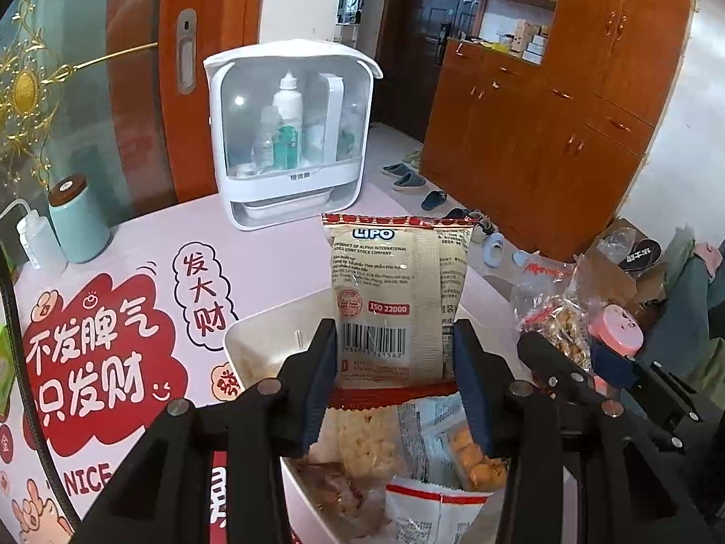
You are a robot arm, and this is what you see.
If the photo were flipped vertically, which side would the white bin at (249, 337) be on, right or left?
Left.
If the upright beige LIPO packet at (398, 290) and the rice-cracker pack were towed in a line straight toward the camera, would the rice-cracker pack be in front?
No.
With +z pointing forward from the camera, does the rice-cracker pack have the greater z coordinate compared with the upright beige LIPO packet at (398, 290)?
Yes.
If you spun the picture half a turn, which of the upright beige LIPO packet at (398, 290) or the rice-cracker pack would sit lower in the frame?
The upright beige LIPO packet.
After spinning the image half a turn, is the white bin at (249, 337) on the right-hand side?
Yes.
